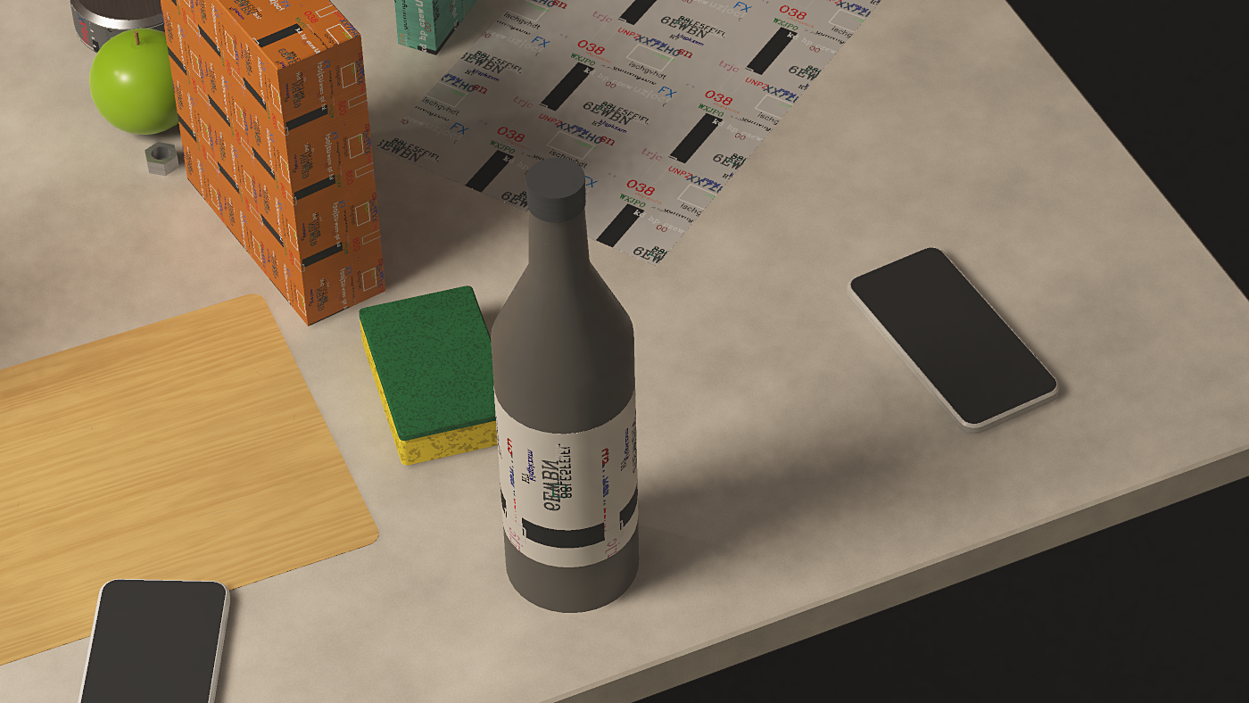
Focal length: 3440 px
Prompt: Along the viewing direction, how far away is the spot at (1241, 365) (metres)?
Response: ~2.06 m

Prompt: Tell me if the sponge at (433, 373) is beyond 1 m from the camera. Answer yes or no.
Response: yes

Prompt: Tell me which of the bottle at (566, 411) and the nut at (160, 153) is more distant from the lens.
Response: the nut

